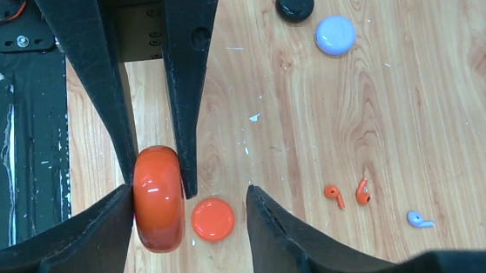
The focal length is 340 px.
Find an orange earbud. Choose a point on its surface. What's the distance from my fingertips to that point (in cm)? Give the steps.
Where the fingertips would meet: pixel (190, 194), depth ≈ 14.9 cm
Orange earbud: pixel (362, 197), depth ≈ 39.9 cm
Ahead = object depth - fingertip depth = 39.9 - 14.9 = 25.0 cm
Right of the fingertips ≈ 19.3 cm
Down from the fingertips ≈ 3.7 cm
Straight-line distance = √(ahead² + right² + down²) = √(25.0² + 19.3² + 3.7²) = 31.8 cm
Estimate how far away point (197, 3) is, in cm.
11.9
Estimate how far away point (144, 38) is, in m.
0.165
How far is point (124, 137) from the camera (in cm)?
14.7
